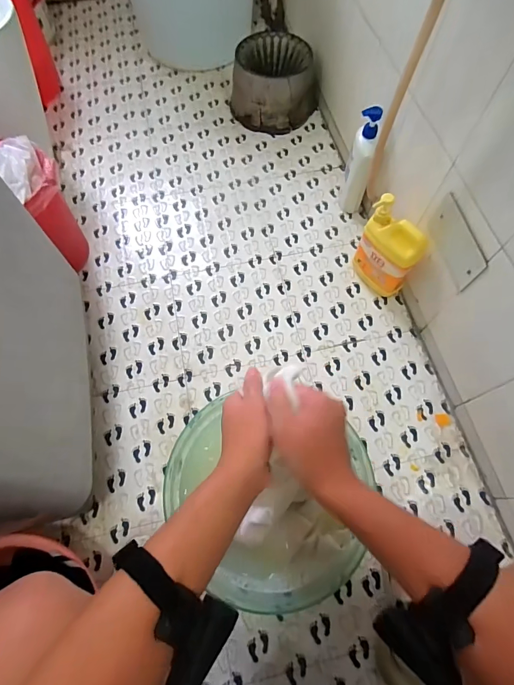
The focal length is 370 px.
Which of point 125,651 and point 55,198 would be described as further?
point 55,198

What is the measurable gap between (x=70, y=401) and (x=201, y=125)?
101.7 cm

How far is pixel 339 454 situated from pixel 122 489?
1.993 feet

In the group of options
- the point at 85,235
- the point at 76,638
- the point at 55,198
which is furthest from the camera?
the point at 85,235

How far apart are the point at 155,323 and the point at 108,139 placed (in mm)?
720

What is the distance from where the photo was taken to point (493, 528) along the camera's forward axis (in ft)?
2.523

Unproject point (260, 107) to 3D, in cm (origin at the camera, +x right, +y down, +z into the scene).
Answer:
(1.1, -75.0, 116.9)

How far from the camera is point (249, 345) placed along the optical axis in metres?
0.932

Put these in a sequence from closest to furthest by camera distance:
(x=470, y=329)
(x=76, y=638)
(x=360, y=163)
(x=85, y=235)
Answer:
(x=76, y=638) < (x=470, y=329) < (x=360, y=163) < (x=85, y=235)

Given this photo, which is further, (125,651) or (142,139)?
(142,139)

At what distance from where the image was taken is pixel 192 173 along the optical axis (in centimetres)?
116.2

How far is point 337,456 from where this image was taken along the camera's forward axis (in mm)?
354

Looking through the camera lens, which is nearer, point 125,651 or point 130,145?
point 125,651

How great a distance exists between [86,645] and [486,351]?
2.488 ft

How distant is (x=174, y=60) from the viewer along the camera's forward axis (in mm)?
1400

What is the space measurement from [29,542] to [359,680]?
0.641 m

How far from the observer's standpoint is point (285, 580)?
558 mm

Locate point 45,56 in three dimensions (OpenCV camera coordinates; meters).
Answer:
(-0.731, -0.988, 1.265)

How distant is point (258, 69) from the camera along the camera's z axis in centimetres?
118.3

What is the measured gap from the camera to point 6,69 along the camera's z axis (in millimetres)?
868

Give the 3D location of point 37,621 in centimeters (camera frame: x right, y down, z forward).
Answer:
(-18.1, 23.1, 30.3)

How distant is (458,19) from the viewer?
0.610m

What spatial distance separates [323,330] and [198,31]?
1243 mm
